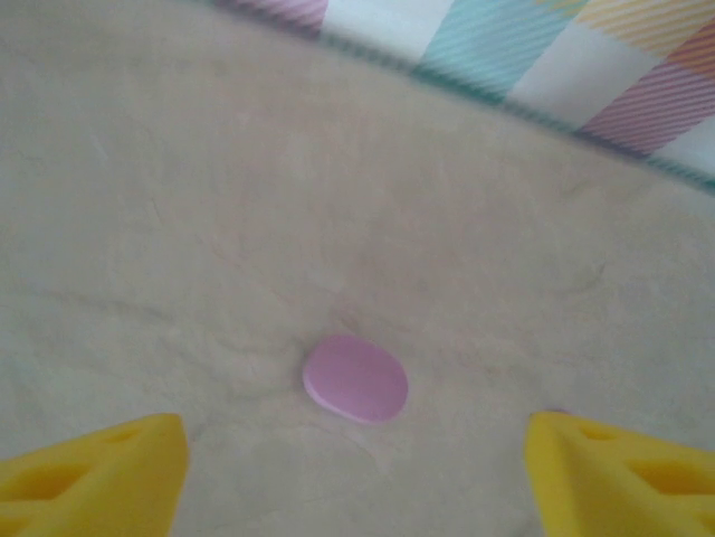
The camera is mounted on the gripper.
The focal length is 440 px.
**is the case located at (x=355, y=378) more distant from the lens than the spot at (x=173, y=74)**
no

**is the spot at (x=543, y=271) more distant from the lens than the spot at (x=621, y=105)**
no

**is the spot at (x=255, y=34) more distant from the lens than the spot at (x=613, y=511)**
yes

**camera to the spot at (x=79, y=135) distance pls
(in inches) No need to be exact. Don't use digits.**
ten inches

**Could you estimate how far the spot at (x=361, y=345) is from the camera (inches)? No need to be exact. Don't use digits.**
ten inches

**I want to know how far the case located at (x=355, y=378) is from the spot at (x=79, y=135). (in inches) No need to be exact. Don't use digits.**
nine inches

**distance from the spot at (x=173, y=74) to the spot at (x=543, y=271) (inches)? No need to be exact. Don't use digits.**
twelve inches

